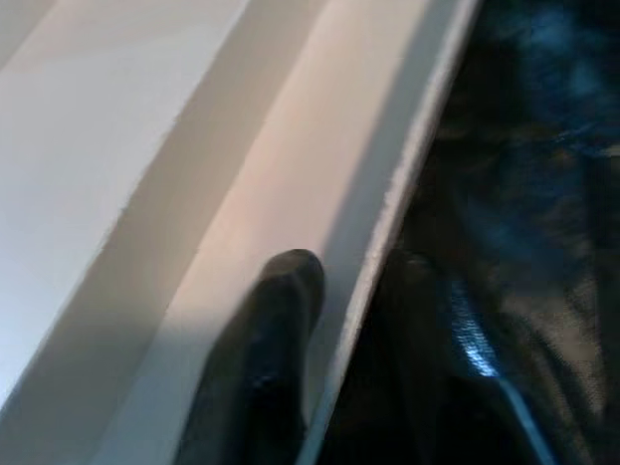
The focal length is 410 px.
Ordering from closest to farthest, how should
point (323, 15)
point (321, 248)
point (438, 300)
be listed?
1. point (438, 300)
2. point (321, 248)
3. point (323, 15)

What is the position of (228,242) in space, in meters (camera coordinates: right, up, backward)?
(-0.027, -0.003, -0.132)

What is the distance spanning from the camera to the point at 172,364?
0.377ft

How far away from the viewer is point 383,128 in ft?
0.44

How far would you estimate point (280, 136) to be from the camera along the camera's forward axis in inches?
5.88

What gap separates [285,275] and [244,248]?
57 mm

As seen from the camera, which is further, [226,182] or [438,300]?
[226,182]

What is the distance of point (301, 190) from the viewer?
5.41 inches

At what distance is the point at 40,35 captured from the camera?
0.697 feet

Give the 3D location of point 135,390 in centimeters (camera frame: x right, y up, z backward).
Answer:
(-5.0, -4.5, -11.4)

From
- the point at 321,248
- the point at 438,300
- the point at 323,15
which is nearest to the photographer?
the point at 438,300

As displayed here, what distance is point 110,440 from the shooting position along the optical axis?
4.17 inches

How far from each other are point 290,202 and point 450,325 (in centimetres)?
8.0

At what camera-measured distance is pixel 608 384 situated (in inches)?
3.17

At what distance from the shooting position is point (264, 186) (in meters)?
0.14

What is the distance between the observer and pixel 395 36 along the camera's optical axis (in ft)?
0.51

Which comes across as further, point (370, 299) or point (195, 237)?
point (195, 237)

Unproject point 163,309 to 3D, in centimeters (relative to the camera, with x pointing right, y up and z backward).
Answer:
(-4.4, -2.3, -12.1)

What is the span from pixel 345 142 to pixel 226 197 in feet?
0.15

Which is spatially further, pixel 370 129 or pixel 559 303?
pixel 370 129

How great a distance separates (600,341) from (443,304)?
4.2 cm
